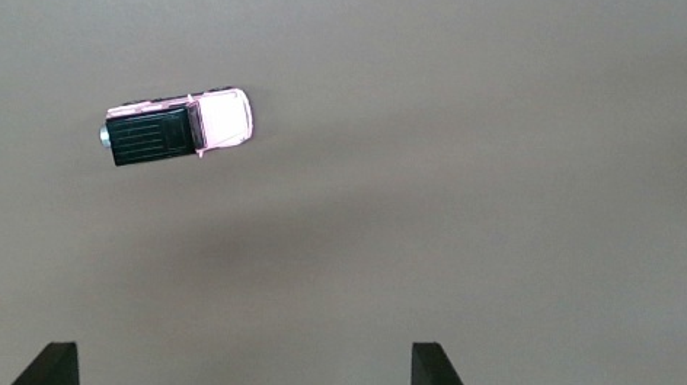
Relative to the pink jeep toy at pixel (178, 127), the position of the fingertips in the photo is lower.
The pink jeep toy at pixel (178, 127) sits 33.2 cm from the gripper's fingertips.
